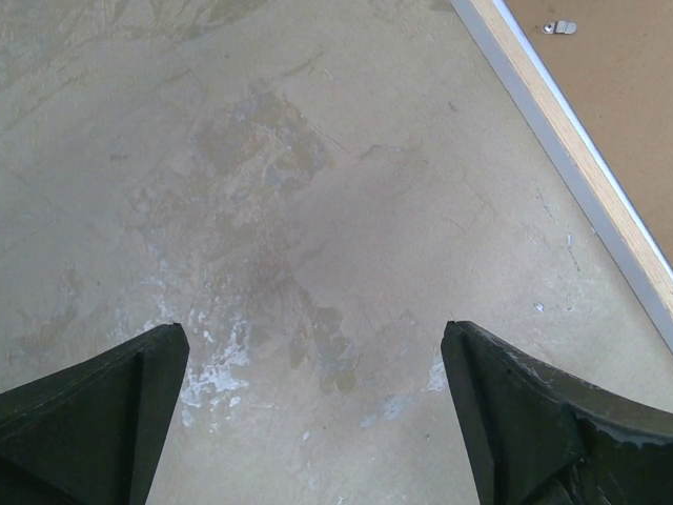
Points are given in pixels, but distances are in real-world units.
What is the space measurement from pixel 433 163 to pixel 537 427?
0.255 metres

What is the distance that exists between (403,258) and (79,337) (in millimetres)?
223

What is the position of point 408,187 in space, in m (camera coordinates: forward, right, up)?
(0.318, 0.051, 0.045)

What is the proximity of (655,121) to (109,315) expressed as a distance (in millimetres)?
414

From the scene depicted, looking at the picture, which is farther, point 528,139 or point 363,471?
point 528,139

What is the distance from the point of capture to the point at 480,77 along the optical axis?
33.0 centimetres

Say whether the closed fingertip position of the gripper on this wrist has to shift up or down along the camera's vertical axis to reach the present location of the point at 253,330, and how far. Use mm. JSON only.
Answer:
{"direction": "down", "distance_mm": 26}

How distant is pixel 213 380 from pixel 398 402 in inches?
4.86

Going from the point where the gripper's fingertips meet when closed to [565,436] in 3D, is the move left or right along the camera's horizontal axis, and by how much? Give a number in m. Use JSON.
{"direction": "right", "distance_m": 0.046}

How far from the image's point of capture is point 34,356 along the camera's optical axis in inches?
11.62

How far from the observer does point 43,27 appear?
1.051 ft

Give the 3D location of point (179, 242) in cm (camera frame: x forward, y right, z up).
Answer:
(30.7, -10.7, 0.7)

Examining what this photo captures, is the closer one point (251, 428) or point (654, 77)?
point (251, 428)

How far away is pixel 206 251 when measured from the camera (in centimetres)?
30.7

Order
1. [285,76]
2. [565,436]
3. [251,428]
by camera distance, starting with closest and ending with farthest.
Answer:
[565,436], [251,428], [285,76]

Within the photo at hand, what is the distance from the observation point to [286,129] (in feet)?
1.048

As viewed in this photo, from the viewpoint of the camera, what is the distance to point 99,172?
311 millimetres

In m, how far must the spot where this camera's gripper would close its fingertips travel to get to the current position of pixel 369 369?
0.166

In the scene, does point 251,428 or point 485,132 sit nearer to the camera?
point 251,428

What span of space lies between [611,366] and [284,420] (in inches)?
9.02

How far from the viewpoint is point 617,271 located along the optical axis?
318 millimetres

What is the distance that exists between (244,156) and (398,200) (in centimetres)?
11.1

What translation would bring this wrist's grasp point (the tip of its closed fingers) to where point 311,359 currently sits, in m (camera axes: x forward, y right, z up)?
(0.154, -0.010, -0.045)

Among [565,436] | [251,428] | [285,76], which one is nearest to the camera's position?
[565,436]

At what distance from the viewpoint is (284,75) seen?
324mm

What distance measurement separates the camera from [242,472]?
0.292 metres

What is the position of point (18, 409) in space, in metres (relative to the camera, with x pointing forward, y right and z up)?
(0.077, -0.055, -0.027)
